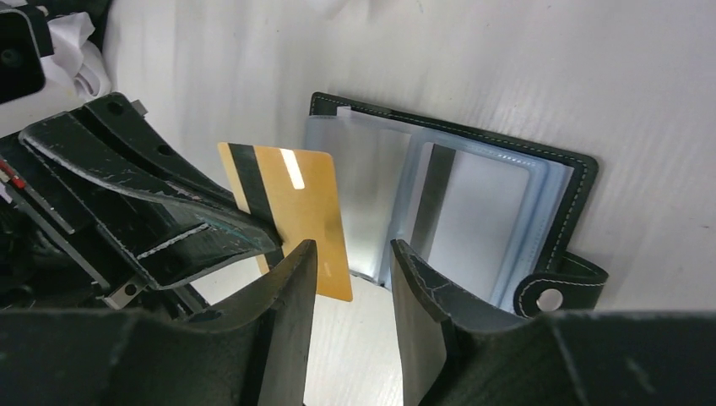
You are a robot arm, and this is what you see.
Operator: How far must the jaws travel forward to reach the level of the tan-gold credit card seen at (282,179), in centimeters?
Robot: 2.3
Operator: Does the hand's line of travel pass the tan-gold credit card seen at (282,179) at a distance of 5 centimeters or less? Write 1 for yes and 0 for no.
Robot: 1
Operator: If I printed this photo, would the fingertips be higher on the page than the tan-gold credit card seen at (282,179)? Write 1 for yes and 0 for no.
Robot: 0
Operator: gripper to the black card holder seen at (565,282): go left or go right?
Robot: right
